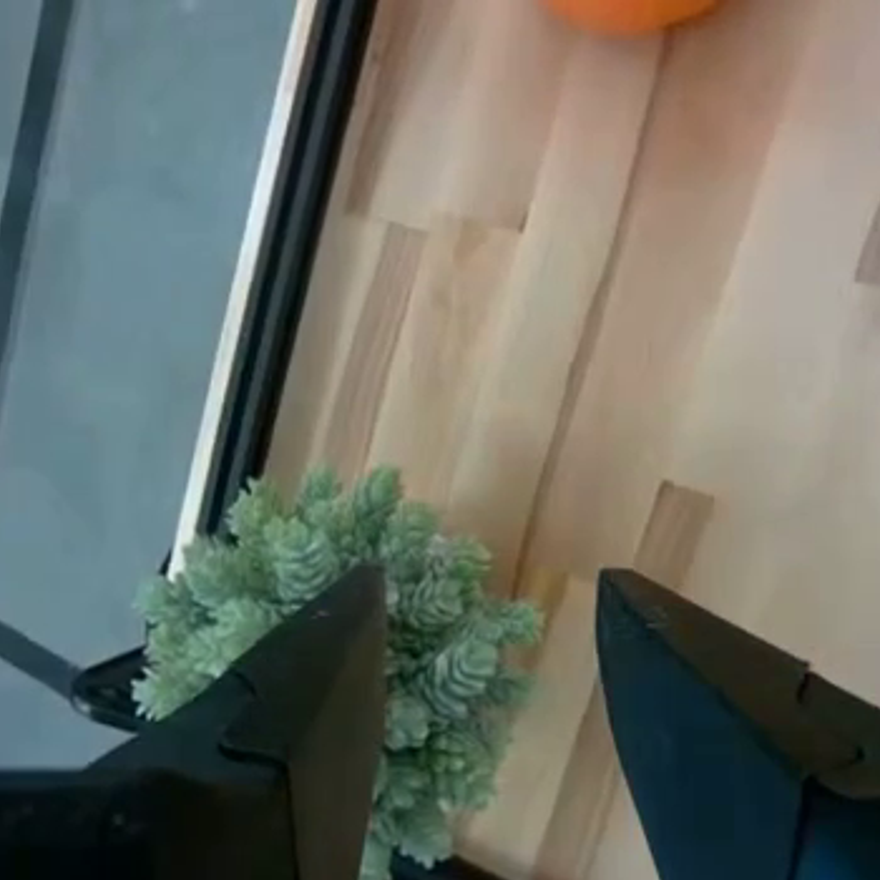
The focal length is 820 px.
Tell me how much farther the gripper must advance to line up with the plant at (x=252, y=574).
Measured along the approach axis, the fingertips are short of the plant at (x=252, y=574) by 16.1 centimeters.
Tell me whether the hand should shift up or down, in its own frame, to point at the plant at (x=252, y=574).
For pointing at the plant at (x=252, y=574), the required vertical shift in the gripper's own frame is down.
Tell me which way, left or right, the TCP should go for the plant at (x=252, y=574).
The plant at (x=252, y=574) lies to the gripper's left.
